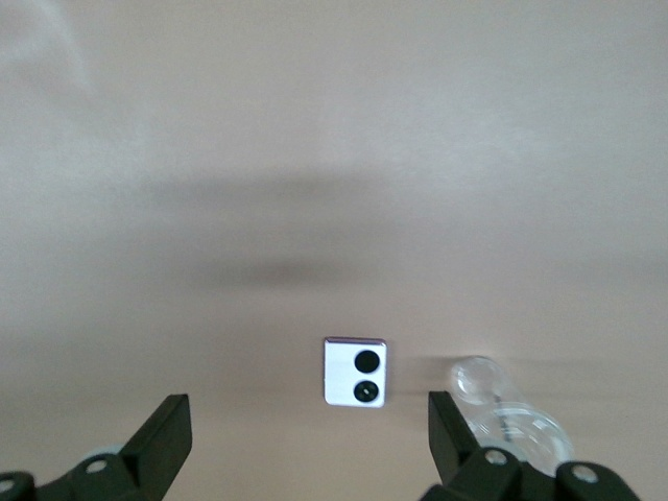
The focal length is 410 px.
What's the distance from my viewpoint to point (194, 71)?
a. 65cm
b. 45cm
Answer:
b
What distance is point (518, 402) from the camera at?
a. 31cm
b. 20cm
c. 75cm
d. 48cm
Answer:
d
What's the camera's distance to point (496, 48)?
a. 23cm
b. 74cm
c. 134cm
d. 41cm
Answer:
d
How far away from the viewer does point (321, 312) sit?
a. 86cm
b. 152cm
c. 49cm
d. 266cm
Answer:
c
How far does the camera sit from point (343, 82)?
a. 43cm
b. 21cm
Answer:
a
